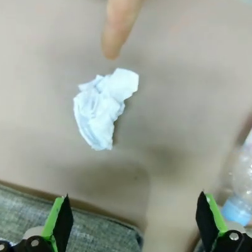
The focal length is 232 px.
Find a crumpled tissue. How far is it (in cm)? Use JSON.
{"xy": [101, 107], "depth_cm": 17.5}
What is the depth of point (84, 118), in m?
0.187
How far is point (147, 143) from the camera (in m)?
0.215
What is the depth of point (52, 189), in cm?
22.8
